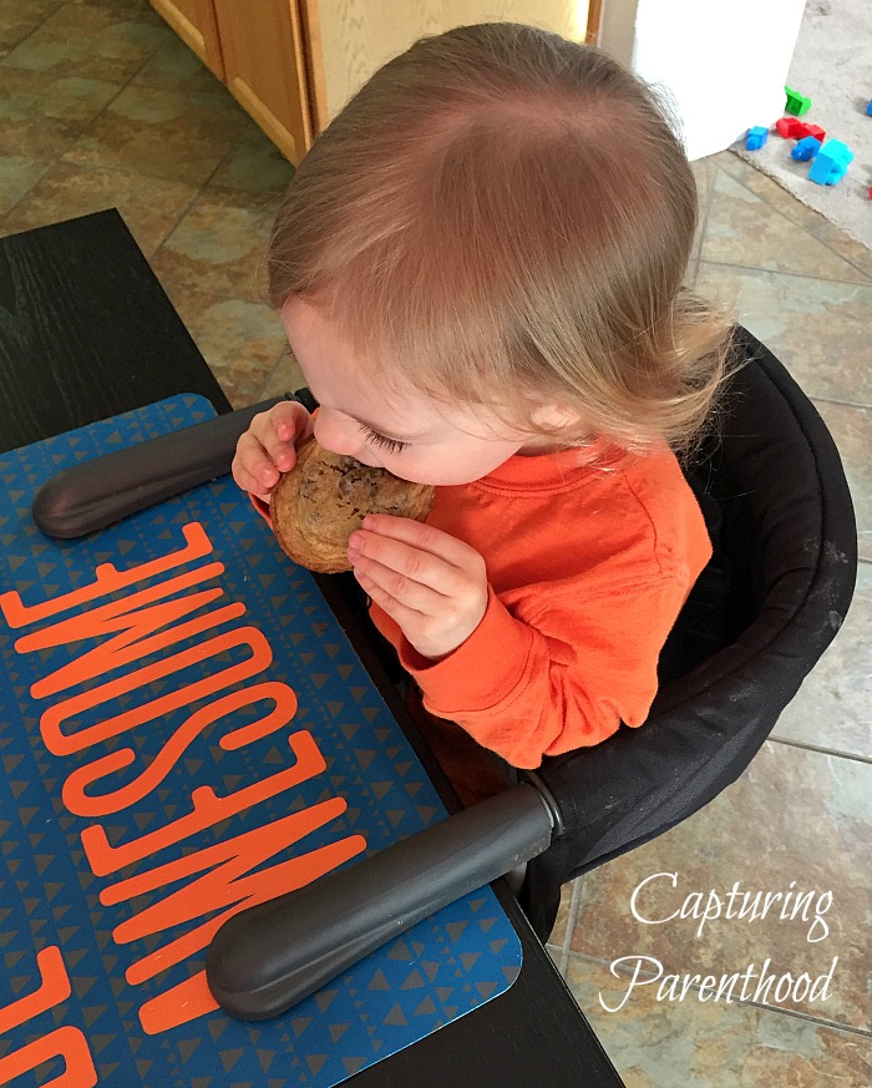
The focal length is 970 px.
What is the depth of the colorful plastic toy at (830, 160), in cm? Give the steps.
Endpoints: (840, 141), (820, 185)
Actual size: about 10.7 cm
Apparent size = sqrt((840 - 820)^2 + (185 - 141)^2) = 48 px
Depth = focal length * actual size / apparent size = 970 * 10.7 / 48 = 216.2 cm
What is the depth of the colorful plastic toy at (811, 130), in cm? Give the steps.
Endpoints: (791, 137), (823, 142)
Actual size: about 7.4 cm
Apparent size = sqrt((823 - 791)^2 + (142 - 137)^2) = 32 px
Depth = focal length * actual size / apparent size = 970 * 7.4 / 32 = 224.3 cm
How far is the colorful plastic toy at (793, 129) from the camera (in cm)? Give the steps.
Endpoints: (774, 130), (813, 132)
Actual size: about 9.1 cm
Apparent size = sqrt((813 - 774)^2 + (132 - 130)^2) = 39 px
Depth = focal length * actual size / apparent size = 970 * 9.1 / 39 = 226.3 cm
